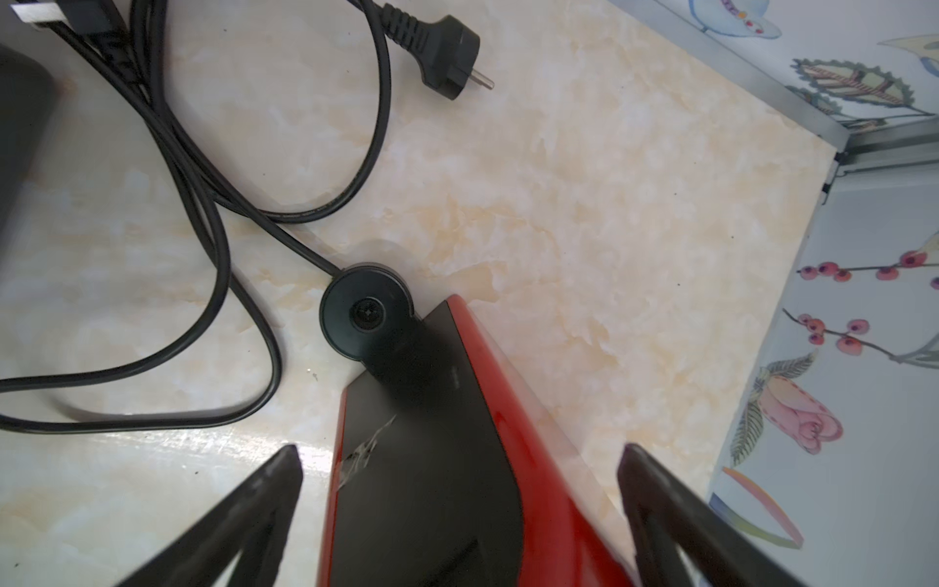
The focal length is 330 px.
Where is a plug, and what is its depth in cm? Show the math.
Location: (441, 43)
Edges: (417, 62), (464, 26)
Size in pixels = √((464 - 417)² + (62 - 26)²) = 59 px
Physical size ≈ 3.2 cm
Depth = focal length · physical size / size in pixels = 330 · 3.2 / 59 = 17.9 cm
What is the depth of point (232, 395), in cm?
21.7
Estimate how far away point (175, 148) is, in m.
0.18
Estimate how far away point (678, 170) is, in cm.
27.1
